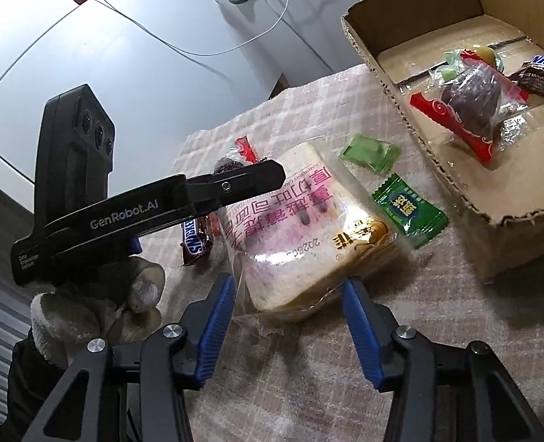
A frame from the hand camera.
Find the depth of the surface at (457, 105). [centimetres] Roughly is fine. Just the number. 10
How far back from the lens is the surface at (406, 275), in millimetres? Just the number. 118
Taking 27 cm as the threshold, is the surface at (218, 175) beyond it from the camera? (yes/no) no
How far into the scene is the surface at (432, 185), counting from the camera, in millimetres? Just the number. 129
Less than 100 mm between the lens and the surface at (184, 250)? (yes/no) no
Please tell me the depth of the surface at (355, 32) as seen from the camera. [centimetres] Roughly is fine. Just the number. 19
